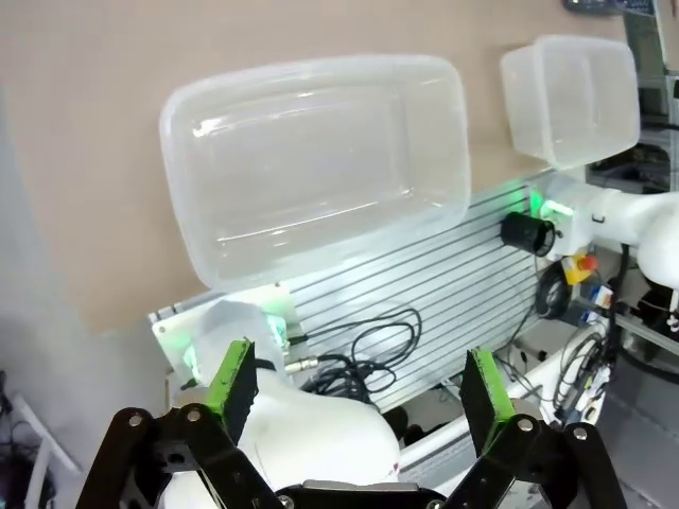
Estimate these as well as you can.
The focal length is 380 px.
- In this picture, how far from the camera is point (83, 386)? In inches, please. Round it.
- It's 51 inches away.
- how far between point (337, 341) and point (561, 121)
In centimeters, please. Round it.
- Roughly 61 centimeters in a straight line.
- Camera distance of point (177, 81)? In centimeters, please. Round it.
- Around 38 centimeters.
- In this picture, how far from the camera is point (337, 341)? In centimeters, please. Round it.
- I'd say 73 centimeters.
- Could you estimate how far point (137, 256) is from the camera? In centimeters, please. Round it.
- Depth: 43 centimeters.
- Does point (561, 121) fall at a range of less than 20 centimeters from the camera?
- No
